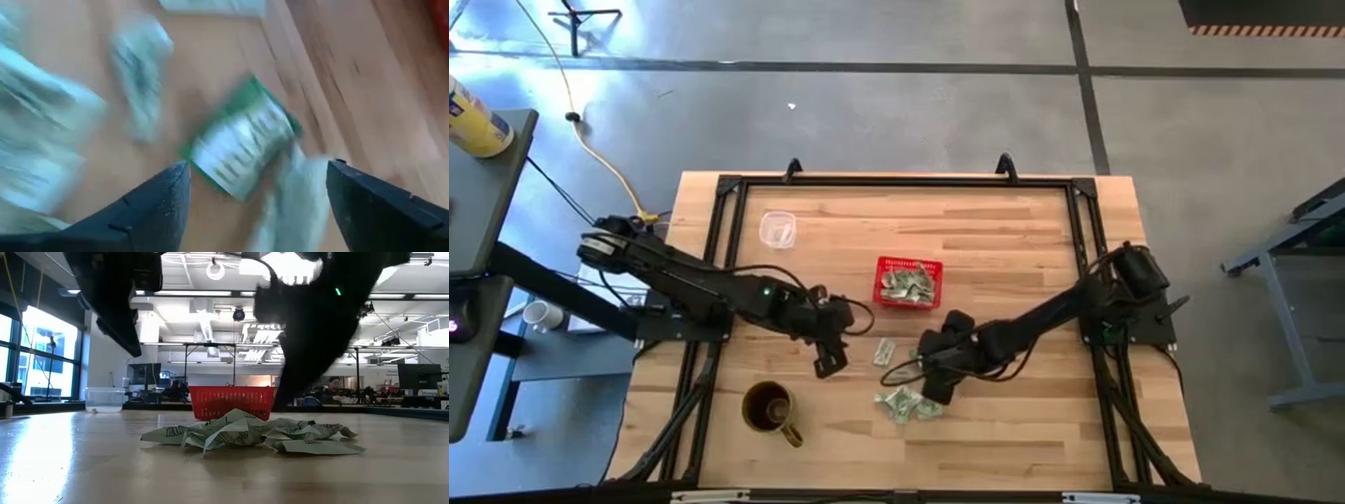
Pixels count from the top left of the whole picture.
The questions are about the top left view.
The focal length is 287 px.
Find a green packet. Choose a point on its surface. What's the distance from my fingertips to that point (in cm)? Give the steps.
Where the fingertips would meet: at (262, 171), depth ≈ 10.9 cm
Green packet: at (239, 149), depth ≈ 12.6 cm
Ahead = object depth - fingertip depth = 12.6 - 10.9 = 1.7 cm
Right of the fingertips ≈ -0.8 cm
Down from the fingertips ≈ -0.7 cm
Distance = √(ahead² + right² + down²) = √(1.7² + (-0.8)² + (-0.7)²) = 2.0 cm
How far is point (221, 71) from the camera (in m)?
0.138
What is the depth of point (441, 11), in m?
0.138
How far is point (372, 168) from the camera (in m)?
0.135
